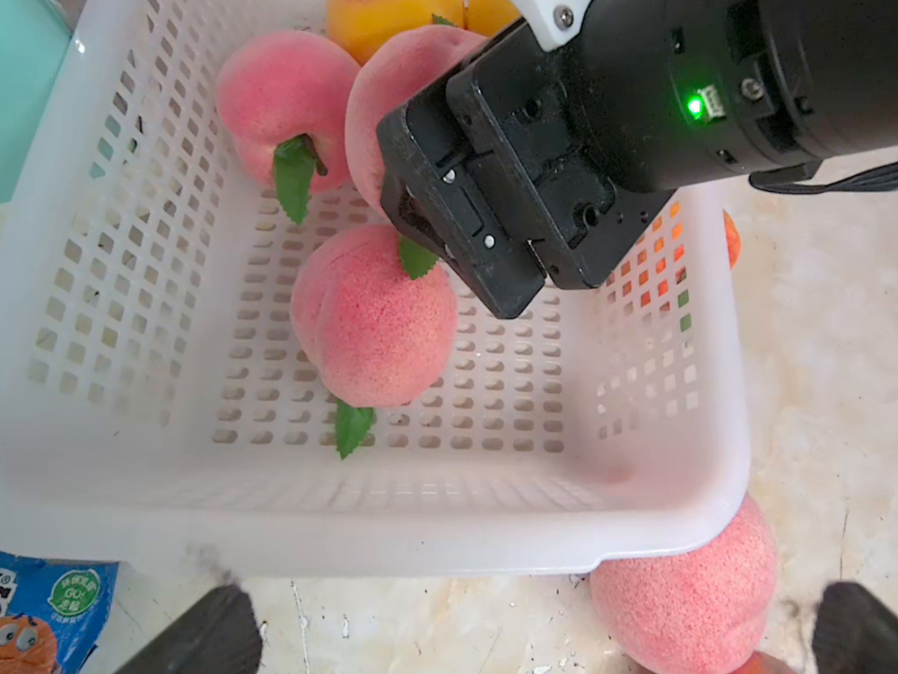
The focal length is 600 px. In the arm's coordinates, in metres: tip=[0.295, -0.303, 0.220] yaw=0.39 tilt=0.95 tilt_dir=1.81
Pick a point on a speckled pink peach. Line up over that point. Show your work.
Speckled pink peach: pixel (375, 322)
Going straight down, the gripper lands at: (441, 611)
Offset right in the image ≈ -0.037 m
Offset up in the image ≈ 0.097 m
Image right, in the arm's axes = (cos(yaw), sin(yaw)) = (cos(0.39), sin(0.39)) = (0.925, 0.380)
Image up, in the arm's axes = (-sin(yaw), cos(yaw)) = (-0.380, 0.925)
Move = offset right × image right + offset up × image up = -0.037 × (0.925, 0.380) + 0.097 × (-0.380, 0.925) = (-0.071, 0.076) m
New position = tip + move = (0.295, -0.303) + (-0.071, 0.076) = (0.224, -0.227) m
Distance to move = √((-0.071)² + 0.076²) = 0.104 m
Lined up already (within 0.02 m)? 0.104 ≥ 0.02, so no
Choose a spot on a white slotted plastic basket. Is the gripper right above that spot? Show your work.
White slotted plastic basket: pixel (136, 401)
Going straight down, the gripper lands at: (441, 611)
Offset right in the image ≈ -0.130 m
Offset up in the image ≈ 0.072 m
Image right, in the arm's axes = (cos(yaw), sin(yaw)) = (cos(0.39), sin(0.39)) = (0.925, 0.380)
Image up, in the arm's axes = (-sin(yaw), cos(yaw)) = (-0.380, 0.925)
Move = offset right × image right + offset up × image up = -0.130 × (0.925, 0.380) + 0.072 × (-0.380, 0.925) = (-0.148, 0.017) m
New position = tip + move = (0.295, -0.303) + (-0.148, 0.017) = (0.147, -0.286) m
Distance to move = √((-0.148)² + 0.017²) = 0.149 m
Lined up (within 0.02 m)? 0.149 ≥ 0.02, so no
